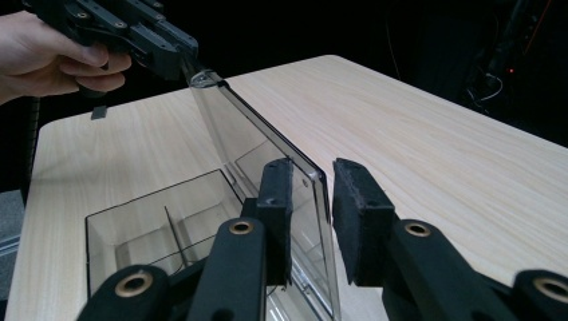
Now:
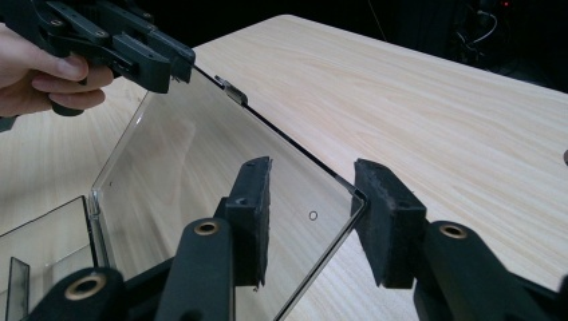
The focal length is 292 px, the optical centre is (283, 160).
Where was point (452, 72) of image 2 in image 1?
[480, 122]
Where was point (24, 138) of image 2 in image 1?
[120, 125]
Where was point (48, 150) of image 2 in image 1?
[145, 138]
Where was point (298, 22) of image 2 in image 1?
[345, 63]
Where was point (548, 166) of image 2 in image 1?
[559, 199]
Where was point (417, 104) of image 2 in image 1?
[454, 143]
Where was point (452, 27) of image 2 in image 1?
[464, 84]
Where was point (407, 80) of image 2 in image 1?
[445, 124]
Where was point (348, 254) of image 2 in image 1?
hidden
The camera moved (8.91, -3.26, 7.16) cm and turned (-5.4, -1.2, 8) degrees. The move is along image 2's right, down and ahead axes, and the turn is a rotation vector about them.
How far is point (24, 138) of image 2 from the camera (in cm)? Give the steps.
Match in image 1: (120, 125)
Lens distortion: small
Without the rotation = (120, 125) rotated by (5.4, 1.2, -8) degrees = (121, 120)
Parallax in x = 121 - 24 = 97 px
Pixels from centre = 121 - 283 = -162 px
Depth = (focal length × move right - pixels from centre × move ahead) / parallax = (292 × 8.91 - (-162) × 7.16) / 97 = (2601.72 - (-1159.92)) / 97 = 3761.64 / 97 = 38.8 cm
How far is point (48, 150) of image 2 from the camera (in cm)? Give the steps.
Match in image 1: (145, 138)
Lens distortion: small
Without the rotation = (145, 138) rotated by (5.4, 1.2, -8) degrees = (148, 130)
Parallax in x = 148 - 48 = 100 px
Pixels from centre = 148 - 283 = -135 px
Depth = (focal length × move right - pixels from centre × move ahead) / parallax = (292 × 8.91 - (-135) × 7.16) / 100 = (2601.72 - (-966.6)) / 100 = 3568.32 / 100 = 35.7 cm
